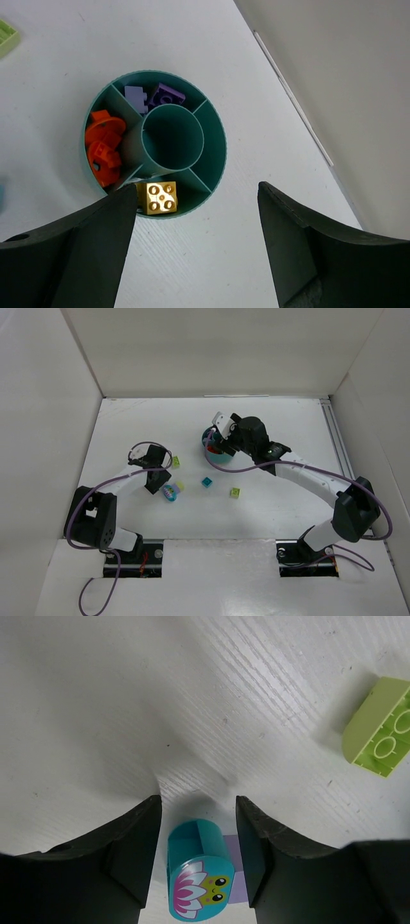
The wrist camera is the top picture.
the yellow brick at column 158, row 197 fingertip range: 12 cm
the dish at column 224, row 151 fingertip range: 15 cm
